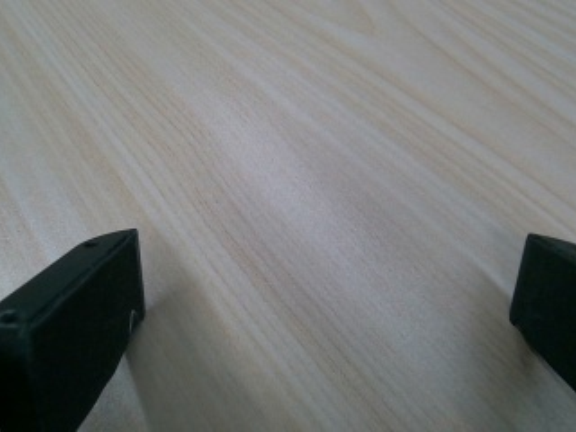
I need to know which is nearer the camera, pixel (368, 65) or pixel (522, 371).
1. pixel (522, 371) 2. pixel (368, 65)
1.
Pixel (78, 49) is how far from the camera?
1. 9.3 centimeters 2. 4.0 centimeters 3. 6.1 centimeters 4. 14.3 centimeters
4.
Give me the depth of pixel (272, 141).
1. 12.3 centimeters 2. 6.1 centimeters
1.
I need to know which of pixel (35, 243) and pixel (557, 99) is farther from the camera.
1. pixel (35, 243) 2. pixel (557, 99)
2.
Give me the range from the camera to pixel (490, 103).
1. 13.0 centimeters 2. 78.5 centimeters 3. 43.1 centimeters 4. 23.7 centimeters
1.
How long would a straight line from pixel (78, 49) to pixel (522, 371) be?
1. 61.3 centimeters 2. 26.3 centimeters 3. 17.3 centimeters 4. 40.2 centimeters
3.
